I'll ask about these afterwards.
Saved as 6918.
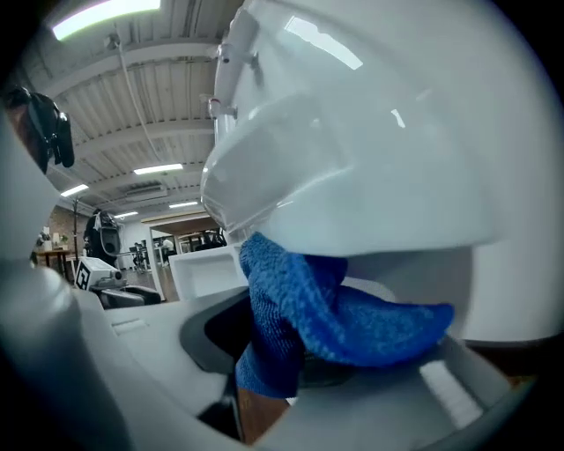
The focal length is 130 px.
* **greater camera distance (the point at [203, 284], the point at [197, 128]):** The point at [197, 128]
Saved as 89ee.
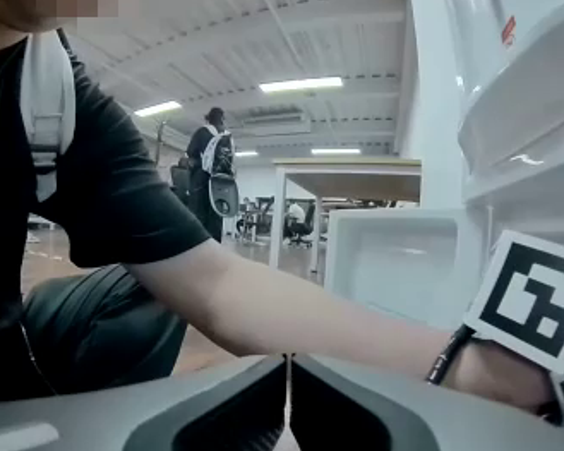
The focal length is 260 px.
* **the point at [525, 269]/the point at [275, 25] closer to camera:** The point at [525, 269]
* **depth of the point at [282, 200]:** 5.0 feet
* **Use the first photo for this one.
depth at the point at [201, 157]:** 10.5 feet
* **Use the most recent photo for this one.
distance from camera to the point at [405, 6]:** 6.9 feet
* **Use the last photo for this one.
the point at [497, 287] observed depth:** 0.4 feet
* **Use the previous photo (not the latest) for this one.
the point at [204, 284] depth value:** 1.2 feet
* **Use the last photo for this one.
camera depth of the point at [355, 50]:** 10.2 feet
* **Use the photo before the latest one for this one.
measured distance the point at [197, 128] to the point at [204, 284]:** 10.2 feet
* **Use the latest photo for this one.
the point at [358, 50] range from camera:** 10.1 feet
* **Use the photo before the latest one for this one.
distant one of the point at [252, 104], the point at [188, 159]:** The point at [188, 159]
